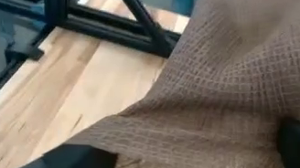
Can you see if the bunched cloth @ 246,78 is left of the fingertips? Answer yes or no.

no

